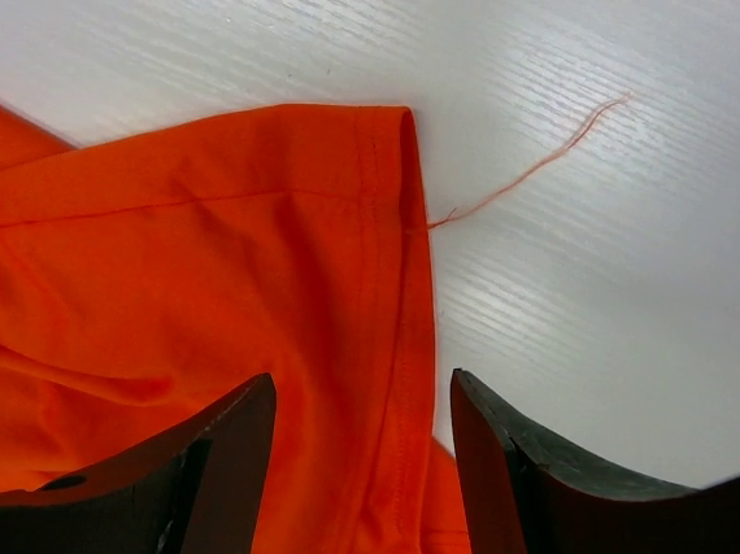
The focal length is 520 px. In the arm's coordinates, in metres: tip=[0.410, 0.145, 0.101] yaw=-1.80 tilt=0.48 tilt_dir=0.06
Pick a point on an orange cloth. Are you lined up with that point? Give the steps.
Orange cloth: pixel (148, 271)
Going straight down, the gripper lands at: (390, 299)
Gap right in the image ≈ -0.095 m
Gap up in the image ≈ 0.012 m
Image right, in the arm's axes = (cos(yaw), sin(yaw)) = (cos(-1.80), sin(-1.80)) = (-0.227, -0.974)
Image up, in the arm's axes = (-sin(yaw), cos(yaw)) = (0.974, -0.227)
Move = gap right · image right + gap up · image up = -0.095 · (-0.227, -0.974) + 0.012 · (0.974, -0.227) = (0.033, 0.090) m
Target = tip + move = (0.410, 0.145) + (0.033, 0.090) = (0.443, 0.235) m
Length of the move = √(0.033² + 0.090²) = 0.096 m
Lined up (within 0.02 m)? 0.096 ≥ 0.02, so no
